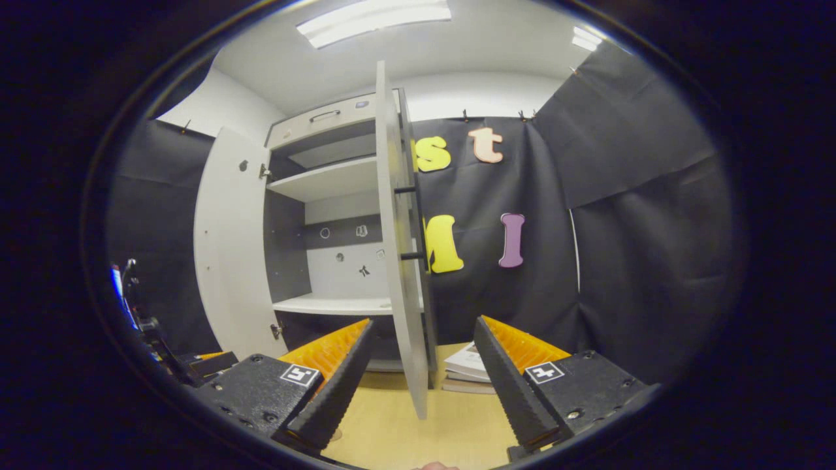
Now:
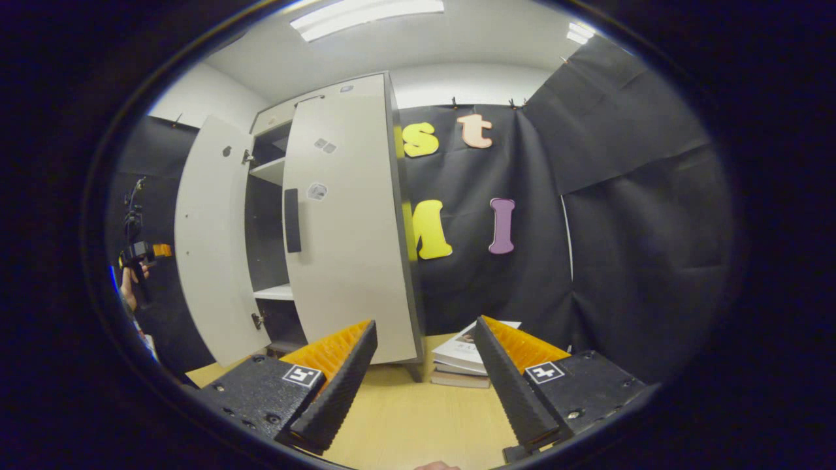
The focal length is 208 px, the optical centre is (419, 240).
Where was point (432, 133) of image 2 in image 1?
[444, 147]
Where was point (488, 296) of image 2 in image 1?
[497, 307]
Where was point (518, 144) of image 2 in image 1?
[528, 158]
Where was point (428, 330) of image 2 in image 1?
[440, 340]
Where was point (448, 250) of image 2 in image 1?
[459, 265]
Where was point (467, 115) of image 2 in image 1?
[478, 128]
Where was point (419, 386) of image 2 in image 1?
[431, 393]
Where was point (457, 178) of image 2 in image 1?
[469, 193]
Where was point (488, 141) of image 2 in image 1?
[499, 155]
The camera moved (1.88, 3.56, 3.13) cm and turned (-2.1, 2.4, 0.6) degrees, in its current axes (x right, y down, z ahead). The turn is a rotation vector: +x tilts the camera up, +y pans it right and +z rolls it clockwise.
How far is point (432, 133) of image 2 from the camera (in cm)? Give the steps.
Same point in image 1: (444, 147)
Lens distortion: too large to triangulate
Depth ~ 95.8 cm
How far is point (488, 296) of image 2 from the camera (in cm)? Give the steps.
Same point in image 1: (497, 307)
Lens distortion: too large to triangulate
Depth ~ 94.0 cm
